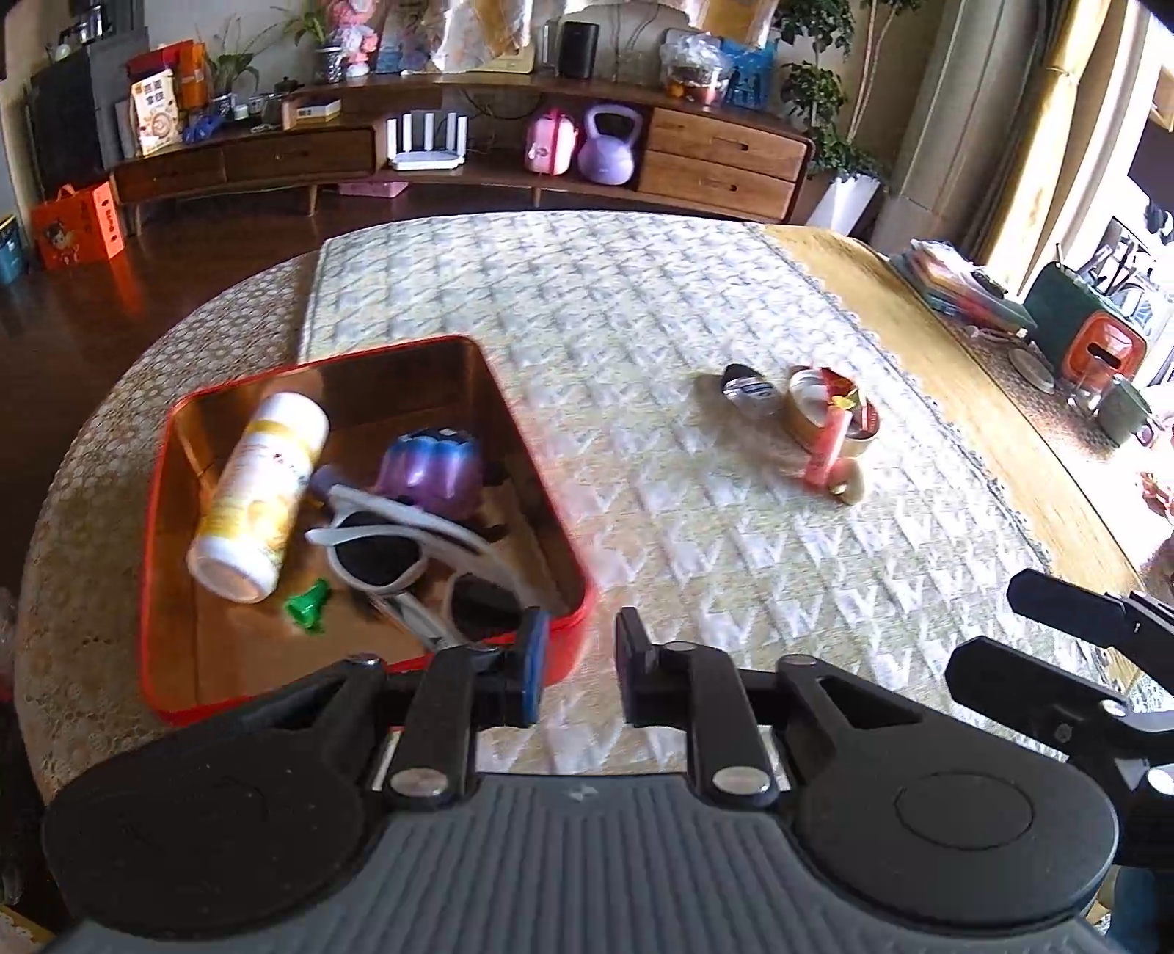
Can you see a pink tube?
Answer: Yes
